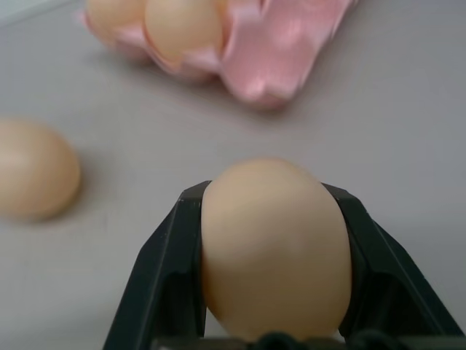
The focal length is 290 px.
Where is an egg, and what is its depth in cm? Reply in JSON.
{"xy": [275, 273], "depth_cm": 6.1}
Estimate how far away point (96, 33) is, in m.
0.16
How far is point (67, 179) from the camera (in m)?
0.11
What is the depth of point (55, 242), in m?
0.11
